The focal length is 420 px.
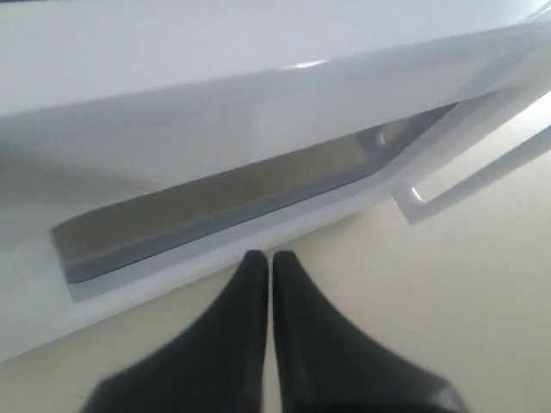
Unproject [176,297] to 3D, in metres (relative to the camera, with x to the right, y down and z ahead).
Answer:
(-0.073, 0.082, 0.317)

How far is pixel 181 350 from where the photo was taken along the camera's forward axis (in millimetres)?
67

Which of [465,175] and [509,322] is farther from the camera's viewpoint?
[465,175]

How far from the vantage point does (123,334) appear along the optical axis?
0.296m

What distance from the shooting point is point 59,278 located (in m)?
0.177

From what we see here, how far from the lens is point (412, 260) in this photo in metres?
0.398

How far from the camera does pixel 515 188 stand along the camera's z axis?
0.484 meters

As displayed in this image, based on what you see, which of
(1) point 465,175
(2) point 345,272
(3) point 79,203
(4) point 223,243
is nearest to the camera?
(3) point 79,203

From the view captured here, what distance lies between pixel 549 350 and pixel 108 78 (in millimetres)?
459

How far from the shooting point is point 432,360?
357 mm

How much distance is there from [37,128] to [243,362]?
2.24 inches

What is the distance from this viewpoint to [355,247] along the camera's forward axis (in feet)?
1.262

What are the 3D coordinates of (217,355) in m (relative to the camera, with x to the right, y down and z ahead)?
(-0.008, 0.025, 0.064)

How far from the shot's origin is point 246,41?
10.0cm

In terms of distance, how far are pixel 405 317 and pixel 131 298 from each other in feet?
0.768

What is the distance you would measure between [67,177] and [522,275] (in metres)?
0.453

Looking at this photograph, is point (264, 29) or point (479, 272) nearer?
point (264, 29)

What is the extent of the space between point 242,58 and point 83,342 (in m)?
0.260

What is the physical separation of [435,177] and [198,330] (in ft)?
1.393

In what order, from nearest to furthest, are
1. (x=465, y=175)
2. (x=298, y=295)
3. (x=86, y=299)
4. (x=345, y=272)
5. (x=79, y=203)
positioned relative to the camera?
(x=298, y=295) → (x=79, y=203) → (x=86, y=299) → (x=345, y=272) → (x=465, y=175)

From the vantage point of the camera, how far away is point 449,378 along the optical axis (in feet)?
1.163

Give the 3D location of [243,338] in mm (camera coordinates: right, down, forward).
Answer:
(-5, 25, 70)

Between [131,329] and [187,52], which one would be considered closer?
[187,52]
